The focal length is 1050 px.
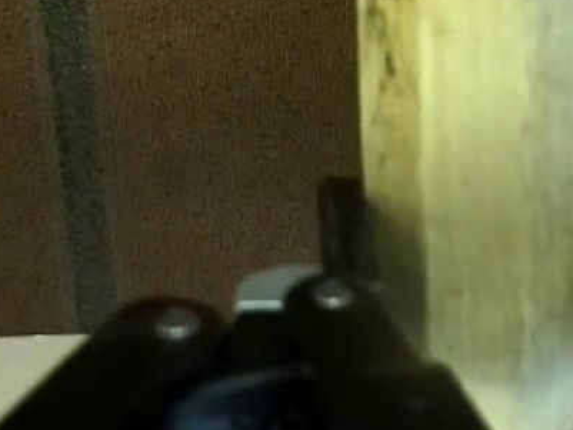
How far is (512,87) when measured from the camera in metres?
0.140

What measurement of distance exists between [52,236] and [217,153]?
191mm

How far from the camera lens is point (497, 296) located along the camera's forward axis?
0.494 feet

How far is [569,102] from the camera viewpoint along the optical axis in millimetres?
143

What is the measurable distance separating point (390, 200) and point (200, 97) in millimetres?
872

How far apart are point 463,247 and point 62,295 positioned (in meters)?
0.971

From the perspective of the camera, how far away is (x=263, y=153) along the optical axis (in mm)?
1027

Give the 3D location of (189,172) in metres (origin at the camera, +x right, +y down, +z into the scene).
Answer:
(-0.096, -0.043, 1.035)

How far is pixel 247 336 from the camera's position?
12.7cm

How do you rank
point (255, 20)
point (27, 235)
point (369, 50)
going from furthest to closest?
point (27, 235) → point (255, 20) → point (369, 50)

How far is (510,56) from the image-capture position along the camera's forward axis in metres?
0.139

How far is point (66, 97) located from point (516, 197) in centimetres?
90.9

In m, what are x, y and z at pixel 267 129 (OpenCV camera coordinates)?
(-0.018, -0.084, 1.019)

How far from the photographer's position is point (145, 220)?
1.053m

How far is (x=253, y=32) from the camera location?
988mm

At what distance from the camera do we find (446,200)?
0.478 feet

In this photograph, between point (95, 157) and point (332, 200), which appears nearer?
point (332, 200)

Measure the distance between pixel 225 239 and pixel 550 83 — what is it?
0.923 metres

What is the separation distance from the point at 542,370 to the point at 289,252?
2.970 feet

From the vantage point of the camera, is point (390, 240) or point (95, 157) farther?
point (95, 157)

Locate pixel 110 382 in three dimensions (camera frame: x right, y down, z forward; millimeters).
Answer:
(-18, 17, 110)

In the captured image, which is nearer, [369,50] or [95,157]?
[369,50]

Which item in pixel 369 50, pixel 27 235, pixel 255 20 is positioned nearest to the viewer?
pixel 369 50
